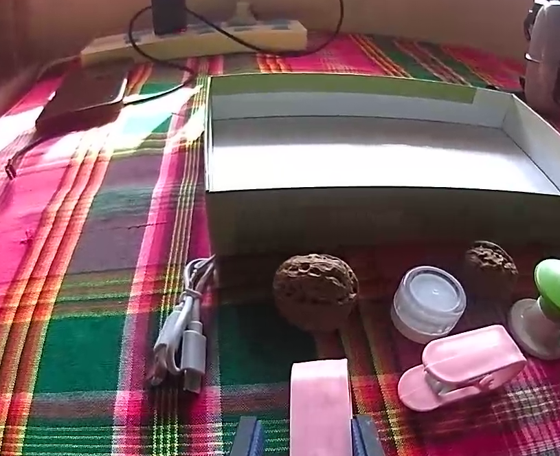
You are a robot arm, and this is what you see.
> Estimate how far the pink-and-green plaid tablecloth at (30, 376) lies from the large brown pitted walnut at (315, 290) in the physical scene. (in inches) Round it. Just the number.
5
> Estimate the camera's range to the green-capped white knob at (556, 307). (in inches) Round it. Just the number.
5
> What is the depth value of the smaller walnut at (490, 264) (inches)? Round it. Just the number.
6
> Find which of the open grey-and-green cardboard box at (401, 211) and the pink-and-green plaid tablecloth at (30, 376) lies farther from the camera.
open grey-and-green cardboard box
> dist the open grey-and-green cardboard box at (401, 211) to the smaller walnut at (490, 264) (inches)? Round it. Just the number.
2
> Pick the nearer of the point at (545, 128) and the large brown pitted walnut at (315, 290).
large brown pitted walnut at (315, 290)
